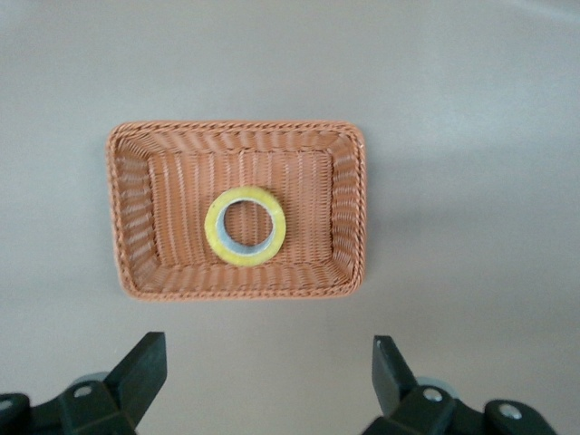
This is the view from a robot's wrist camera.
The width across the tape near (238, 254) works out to 11 cm.
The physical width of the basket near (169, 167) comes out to 24 cm.
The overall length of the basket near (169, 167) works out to 34 cm.
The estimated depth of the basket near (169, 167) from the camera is 52 cm.
